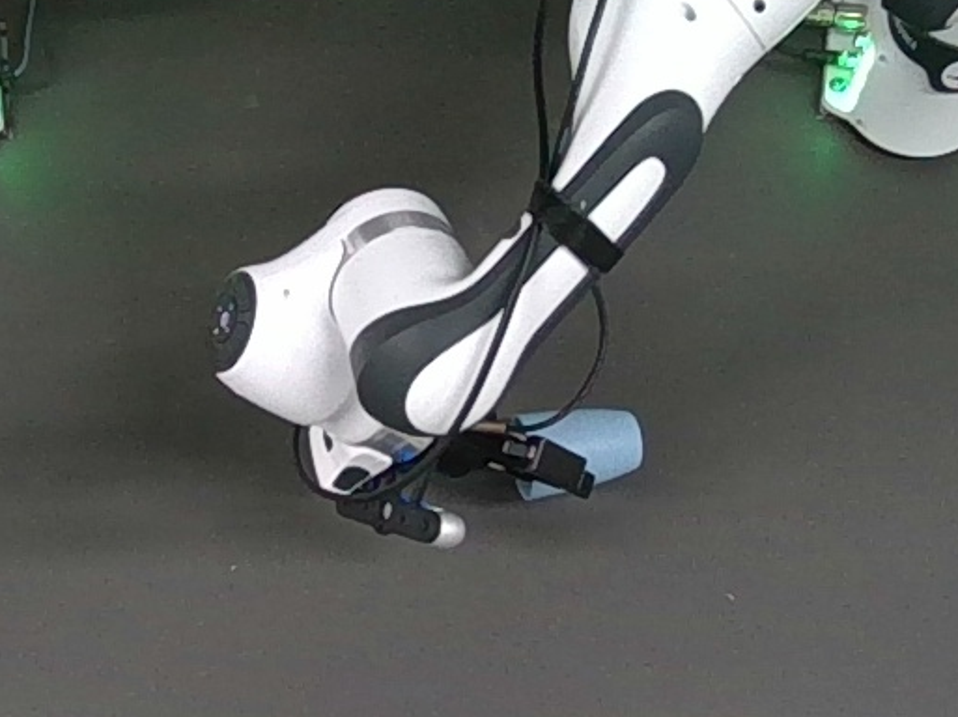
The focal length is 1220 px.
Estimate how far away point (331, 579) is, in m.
1.10
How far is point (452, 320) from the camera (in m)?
0.70
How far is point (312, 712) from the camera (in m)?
1.06
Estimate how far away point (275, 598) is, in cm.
109.7
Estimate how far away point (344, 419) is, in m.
0.85
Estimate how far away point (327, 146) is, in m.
1.25
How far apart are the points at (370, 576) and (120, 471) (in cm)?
25.9
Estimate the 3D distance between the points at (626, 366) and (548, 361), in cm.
7.4
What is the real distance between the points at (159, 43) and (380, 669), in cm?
73.5
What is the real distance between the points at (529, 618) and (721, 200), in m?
0.48
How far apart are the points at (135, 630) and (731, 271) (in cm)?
66.6
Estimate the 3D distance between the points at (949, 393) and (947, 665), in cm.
26.4
